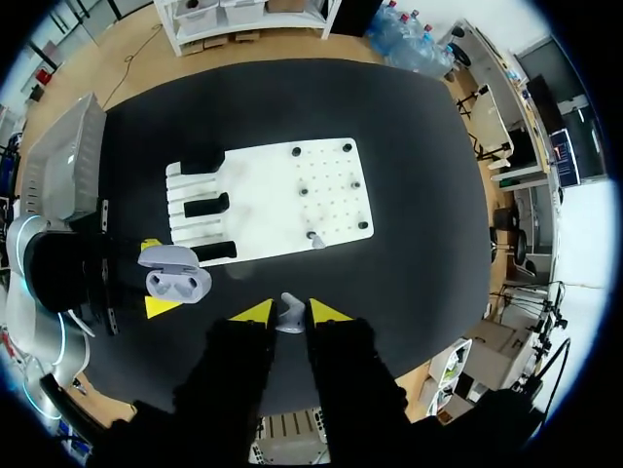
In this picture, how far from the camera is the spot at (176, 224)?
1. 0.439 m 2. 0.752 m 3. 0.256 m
3.
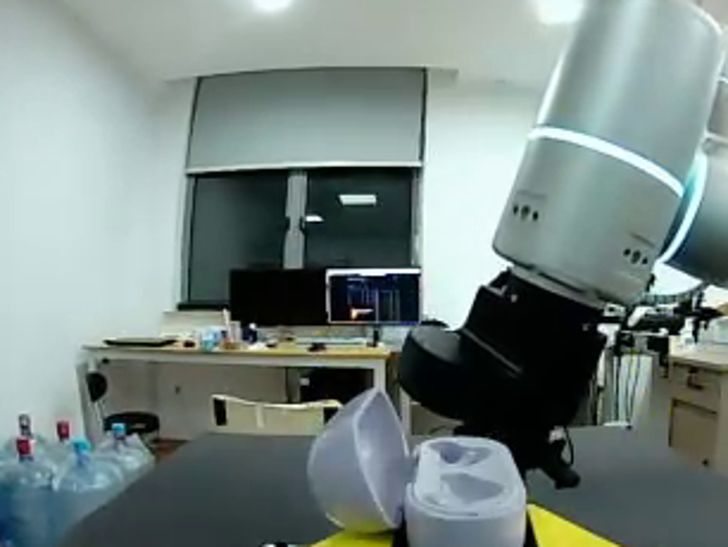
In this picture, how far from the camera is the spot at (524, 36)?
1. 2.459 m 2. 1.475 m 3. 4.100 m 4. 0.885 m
1.
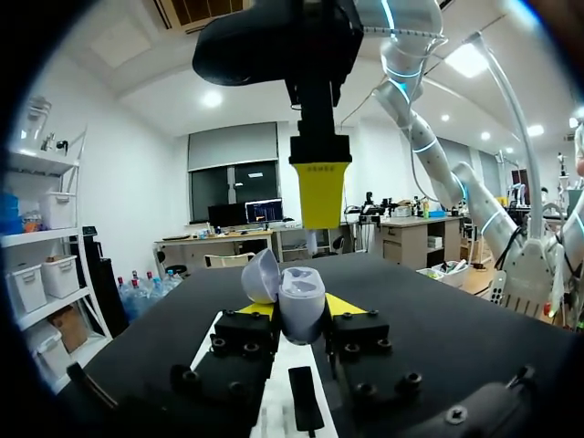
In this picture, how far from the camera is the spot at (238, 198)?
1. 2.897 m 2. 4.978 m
1.
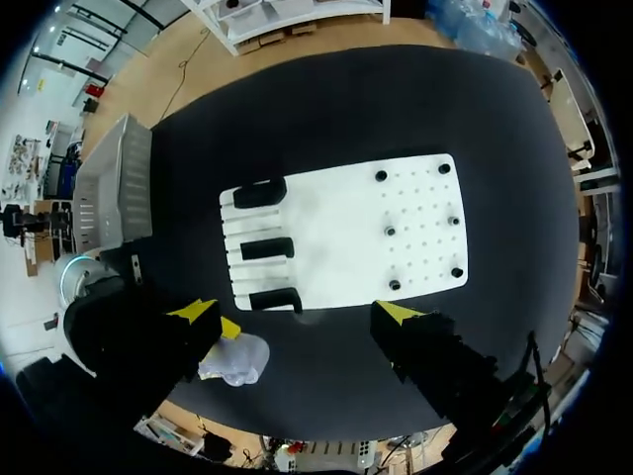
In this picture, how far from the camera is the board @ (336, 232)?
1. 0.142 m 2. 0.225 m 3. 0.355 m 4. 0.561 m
2.
